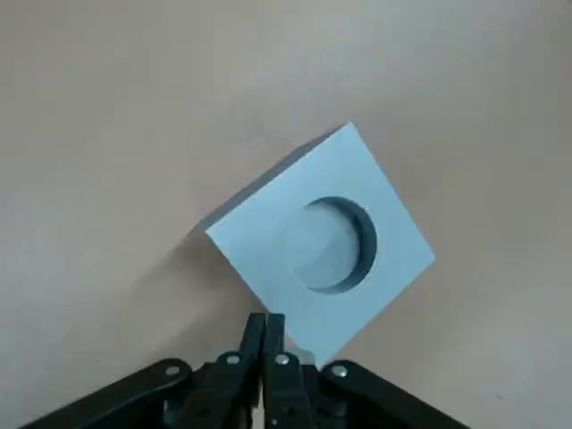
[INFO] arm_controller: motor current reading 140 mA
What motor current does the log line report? 140 mA
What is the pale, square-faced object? It looks like a block with a round recess in its face.
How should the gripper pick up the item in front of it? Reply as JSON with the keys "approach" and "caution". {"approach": "Open the jaws, turn them to line up with two opposite sides, and close gently if the item fits between them.", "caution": "The item sits at an angle to the gripper, so align before closing to avoid knocking it."}
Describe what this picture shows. A pale blue-grey block with a round hollow in its top sits on a plain beige surface, with a black gripper reaching in from the bottom of the view.
Distance, the surface at (40, 247) to the surface at (168, 98) in millimetres? A rough figure will do. roughly 121 millimeters
Need to know how much deeper the surface at (339, 42) is than the surface at (268, 217). Report lengths in millimetres. A rough figure will do. roughly 88 millimeters
Does the camera see the surface at (46, 241) from a shorter distance than the surface at (539, 104)? Return a boolean. true
